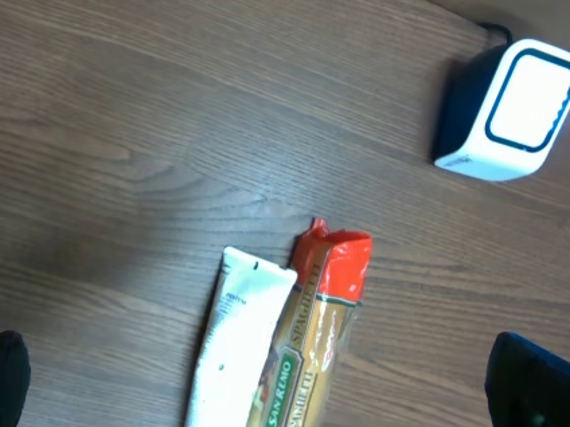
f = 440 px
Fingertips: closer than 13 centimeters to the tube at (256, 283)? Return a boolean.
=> False
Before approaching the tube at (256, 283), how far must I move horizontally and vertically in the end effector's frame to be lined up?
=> Right by 0.4 centimeters, down by 16.2 centimeters
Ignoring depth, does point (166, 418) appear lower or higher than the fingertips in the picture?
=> Lower
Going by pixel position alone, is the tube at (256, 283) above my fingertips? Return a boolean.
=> True
